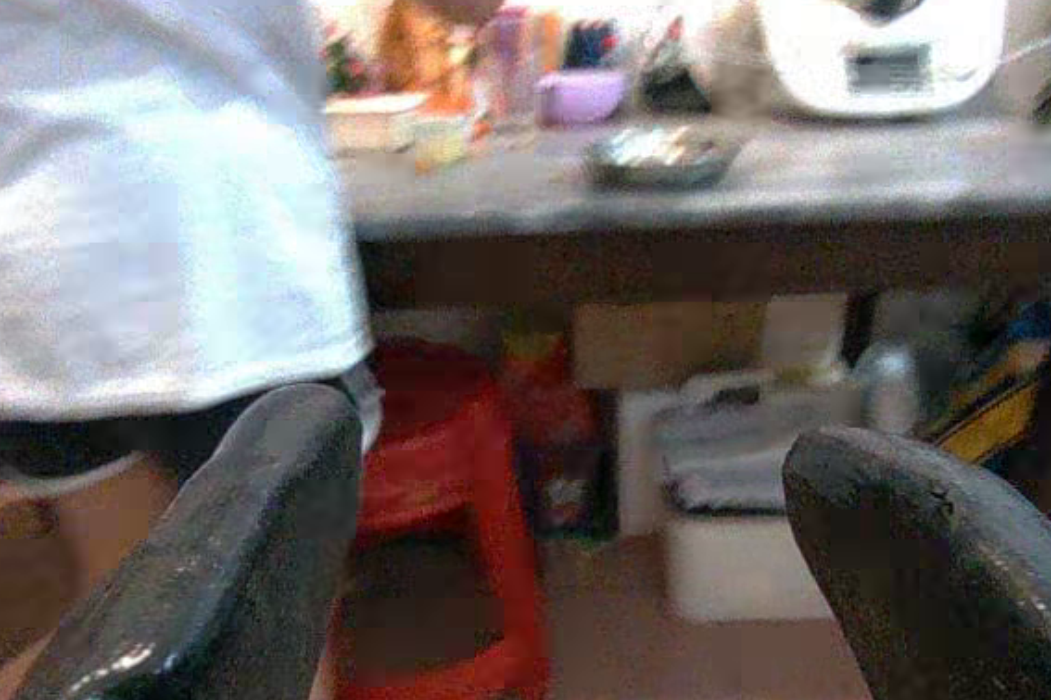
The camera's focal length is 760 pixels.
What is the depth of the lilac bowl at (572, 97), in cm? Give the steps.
True size ≈ 12.4 cm
Opposite edges: (540, 97), (623, 97)
Apparent size = 623 - 540 = 83 px
Depth = focal length * true size / apparent size = 760 * 12.4 / 83 = 113.5 cm
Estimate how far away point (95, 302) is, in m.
0.47
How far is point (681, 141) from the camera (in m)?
0.79
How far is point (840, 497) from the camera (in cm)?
9.3
